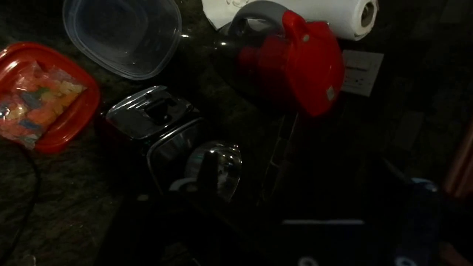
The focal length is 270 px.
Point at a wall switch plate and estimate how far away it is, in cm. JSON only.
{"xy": [362, 61], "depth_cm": 72.8}
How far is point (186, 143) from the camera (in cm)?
44.0
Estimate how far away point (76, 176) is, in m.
0.58
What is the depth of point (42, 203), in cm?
55.6
